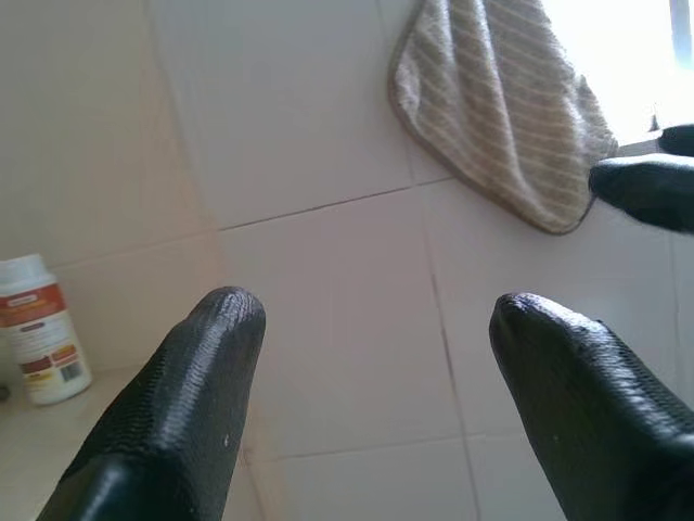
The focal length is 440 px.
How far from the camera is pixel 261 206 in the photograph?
380mm

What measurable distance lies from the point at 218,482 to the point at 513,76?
366 millimetres

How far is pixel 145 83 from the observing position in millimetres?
372

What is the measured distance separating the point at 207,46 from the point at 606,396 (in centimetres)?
38.5

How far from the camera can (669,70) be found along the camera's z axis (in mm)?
368

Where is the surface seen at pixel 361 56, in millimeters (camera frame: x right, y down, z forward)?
(10, -159, 342)

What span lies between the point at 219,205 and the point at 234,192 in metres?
0.019

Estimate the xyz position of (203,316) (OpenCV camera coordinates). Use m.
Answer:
(-0.026, 0.010, 0.080)

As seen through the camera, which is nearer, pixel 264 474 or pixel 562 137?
pixel 562 137

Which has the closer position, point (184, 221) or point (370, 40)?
point (370, 40)

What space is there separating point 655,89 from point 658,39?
41mm

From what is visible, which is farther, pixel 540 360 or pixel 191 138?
pixel 191 138

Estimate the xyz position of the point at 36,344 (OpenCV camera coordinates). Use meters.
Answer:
(-0.259, 0.070, 0.361)

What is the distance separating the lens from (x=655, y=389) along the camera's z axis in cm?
6.2

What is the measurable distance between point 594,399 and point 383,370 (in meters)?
0.343

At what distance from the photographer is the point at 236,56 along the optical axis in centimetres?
35.6

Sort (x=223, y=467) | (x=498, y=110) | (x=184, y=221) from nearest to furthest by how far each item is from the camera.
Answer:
(x=223, y=467) < (x=498, y=110) < (x=184, y=221)

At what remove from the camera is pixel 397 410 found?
0.404 metres

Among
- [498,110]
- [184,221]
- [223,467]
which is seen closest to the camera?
[223,467]

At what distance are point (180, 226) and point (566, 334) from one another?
0.374m

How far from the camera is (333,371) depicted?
40.3 centimetres

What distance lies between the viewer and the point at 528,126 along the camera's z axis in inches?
13.52

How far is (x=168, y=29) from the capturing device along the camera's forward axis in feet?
1.180
